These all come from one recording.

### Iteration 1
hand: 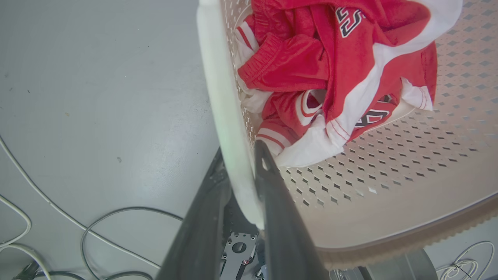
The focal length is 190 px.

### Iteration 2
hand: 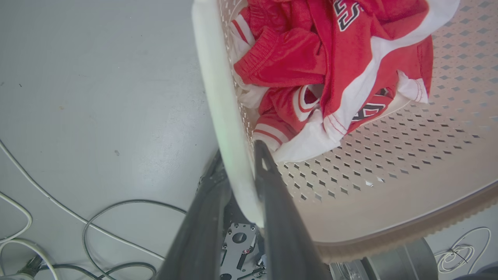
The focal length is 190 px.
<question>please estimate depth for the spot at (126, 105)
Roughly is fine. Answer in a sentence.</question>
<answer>That's 26 cm.</answer>
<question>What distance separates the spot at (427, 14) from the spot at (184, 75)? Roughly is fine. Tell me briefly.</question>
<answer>26 cm</answer>
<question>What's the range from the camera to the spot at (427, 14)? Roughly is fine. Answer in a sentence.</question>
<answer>It's roughly 14 cm from the lens.</answer>
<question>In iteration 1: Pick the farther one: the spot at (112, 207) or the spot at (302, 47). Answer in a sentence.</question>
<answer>The farther one is the spot at (112, 207).</answer>
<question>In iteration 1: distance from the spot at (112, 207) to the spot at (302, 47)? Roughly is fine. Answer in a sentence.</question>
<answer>They're about 36 cm apart.</answer>
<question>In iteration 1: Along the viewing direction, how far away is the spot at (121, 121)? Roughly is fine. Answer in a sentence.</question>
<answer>I'd say 27 cm.</answer>
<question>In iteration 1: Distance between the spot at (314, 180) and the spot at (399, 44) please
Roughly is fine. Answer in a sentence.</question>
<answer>They're about 15 cm apart.</answer>
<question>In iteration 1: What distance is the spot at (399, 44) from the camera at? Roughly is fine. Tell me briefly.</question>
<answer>Maybe 16 cm.</answer>
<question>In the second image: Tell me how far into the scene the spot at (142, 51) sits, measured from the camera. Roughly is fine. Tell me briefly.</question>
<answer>Close to 24 cm.</answer>
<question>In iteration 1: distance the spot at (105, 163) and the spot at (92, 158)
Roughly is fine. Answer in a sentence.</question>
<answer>My estimate is 2 cm.</answer>
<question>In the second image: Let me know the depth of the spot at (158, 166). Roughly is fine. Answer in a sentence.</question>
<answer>It's 29 cm away.</answer>
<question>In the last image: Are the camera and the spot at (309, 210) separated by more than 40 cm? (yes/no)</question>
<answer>no</answer>
